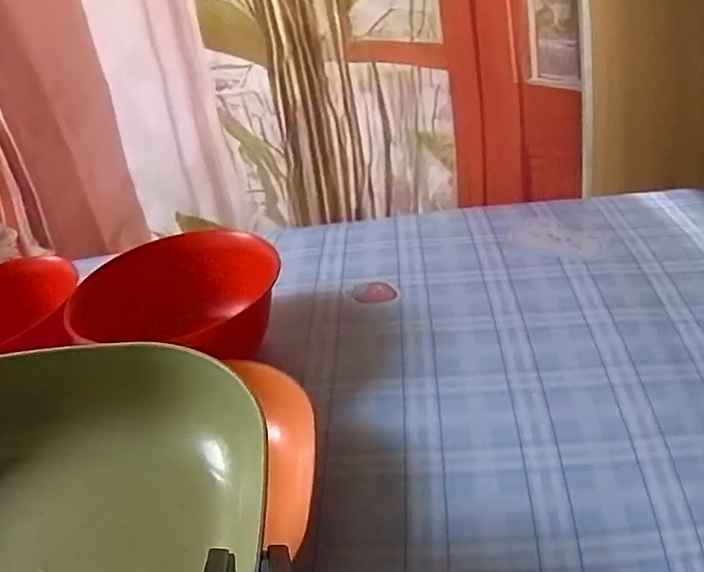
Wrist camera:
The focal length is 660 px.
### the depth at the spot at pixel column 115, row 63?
55.5 centimeters

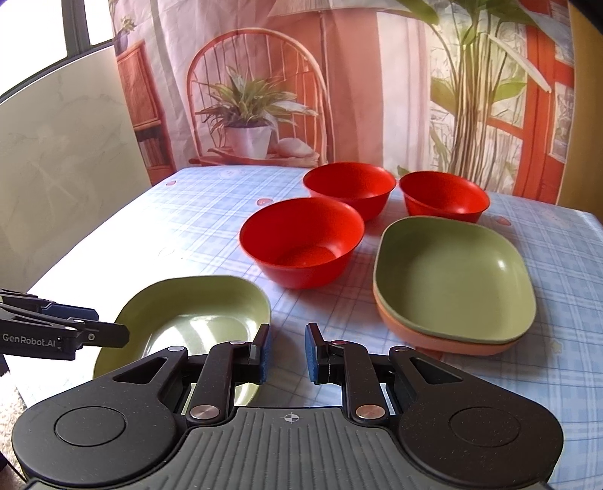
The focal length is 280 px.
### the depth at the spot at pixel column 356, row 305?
26.2 centimeters

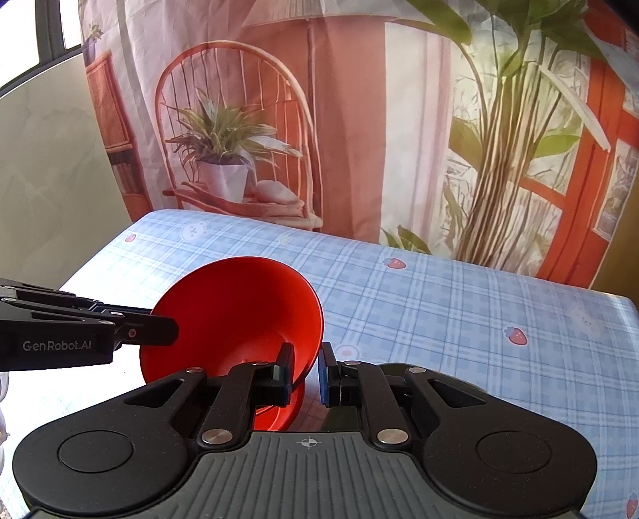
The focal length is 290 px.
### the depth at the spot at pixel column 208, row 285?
18.6 centimeters

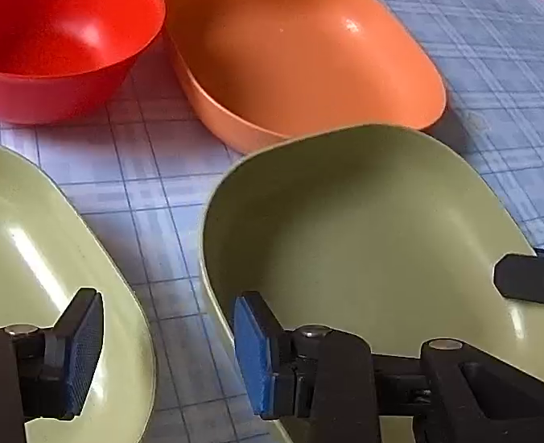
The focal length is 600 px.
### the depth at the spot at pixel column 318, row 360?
9.6 centimeters

